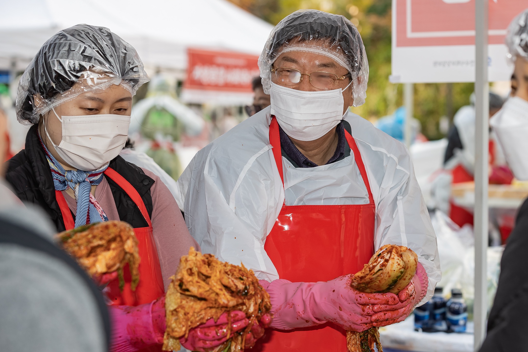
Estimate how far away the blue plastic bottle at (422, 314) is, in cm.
341.6
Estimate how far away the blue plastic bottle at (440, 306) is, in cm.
345.9
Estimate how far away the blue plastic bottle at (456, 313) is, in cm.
341.2
